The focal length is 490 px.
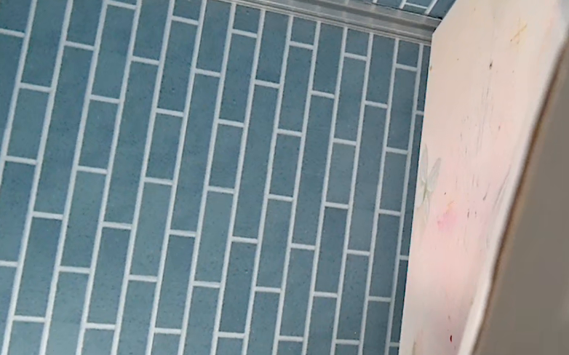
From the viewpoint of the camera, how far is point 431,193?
1.964 feet

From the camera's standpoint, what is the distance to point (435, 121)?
0.622 m

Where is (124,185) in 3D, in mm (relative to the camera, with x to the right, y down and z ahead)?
(-204, 12, 773)

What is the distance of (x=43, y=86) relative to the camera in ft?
2.576

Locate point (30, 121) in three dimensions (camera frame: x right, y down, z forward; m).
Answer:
(-0.315, -0.068, 0.782)

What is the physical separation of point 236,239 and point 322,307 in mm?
156

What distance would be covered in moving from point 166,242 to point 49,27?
0.312 metres

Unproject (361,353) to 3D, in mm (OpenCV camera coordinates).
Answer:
(119, 250, 743)

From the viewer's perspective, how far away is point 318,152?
76.8 cm

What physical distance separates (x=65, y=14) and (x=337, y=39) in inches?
14.42

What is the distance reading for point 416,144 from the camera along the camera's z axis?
0.763 meters

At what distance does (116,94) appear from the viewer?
2.565ft

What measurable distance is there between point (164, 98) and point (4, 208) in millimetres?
233

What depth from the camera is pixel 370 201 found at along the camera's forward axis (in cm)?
75.9

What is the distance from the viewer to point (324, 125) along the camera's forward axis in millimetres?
770

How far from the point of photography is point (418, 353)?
0.567m

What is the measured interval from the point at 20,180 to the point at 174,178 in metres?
0.183

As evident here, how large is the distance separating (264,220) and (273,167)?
0.244ft
